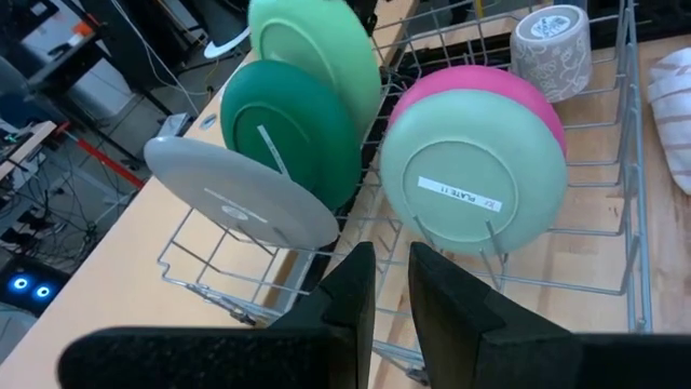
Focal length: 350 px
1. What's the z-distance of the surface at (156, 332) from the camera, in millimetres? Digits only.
35
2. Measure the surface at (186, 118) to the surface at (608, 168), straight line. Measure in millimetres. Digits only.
2932
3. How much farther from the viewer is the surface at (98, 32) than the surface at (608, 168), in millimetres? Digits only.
1889
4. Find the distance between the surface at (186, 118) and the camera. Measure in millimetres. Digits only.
2800
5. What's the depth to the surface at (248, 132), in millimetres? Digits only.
464
